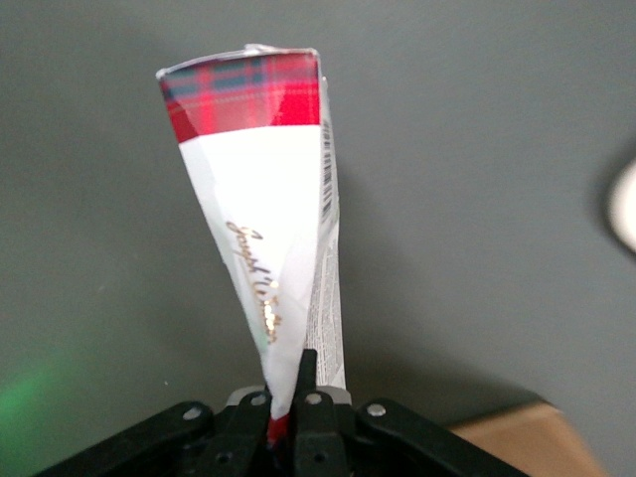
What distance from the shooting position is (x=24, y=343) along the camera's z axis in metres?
0.339

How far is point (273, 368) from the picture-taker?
0.112 metres

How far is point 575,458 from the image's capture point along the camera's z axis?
0.786ft

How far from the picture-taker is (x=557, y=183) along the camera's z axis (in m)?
0.254

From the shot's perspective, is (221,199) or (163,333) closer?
(221,199)

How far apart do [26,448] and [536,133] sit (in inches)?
20.34

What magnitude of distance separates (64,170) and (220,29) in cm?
16.0

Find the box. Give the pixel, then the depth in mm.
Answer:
(260, 209), 106 mm

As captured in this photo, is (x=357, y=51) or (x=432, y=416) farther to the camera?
(x=432, y=416)

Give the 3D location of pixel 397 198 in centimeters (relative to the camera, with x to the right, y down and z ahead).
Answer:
(5.3, -3.2, 26.9)

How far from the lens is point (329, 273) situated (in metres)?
0.165

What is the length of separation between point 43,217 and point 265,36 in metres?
0.224

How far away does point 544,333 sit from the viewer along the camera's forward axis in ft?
0.917

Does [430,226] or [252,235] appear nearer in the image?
[252,235]

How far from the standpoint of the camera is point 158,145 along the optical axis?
279mm

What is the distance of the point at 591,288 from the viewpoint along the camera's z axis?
0.876 feet

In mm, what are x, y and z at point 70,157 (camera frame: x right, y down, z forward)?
(-190, -65, 290)

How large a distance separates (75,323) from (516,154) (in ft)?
1.215

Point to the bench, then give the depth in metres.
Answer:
(517, 149), 0.252 metres
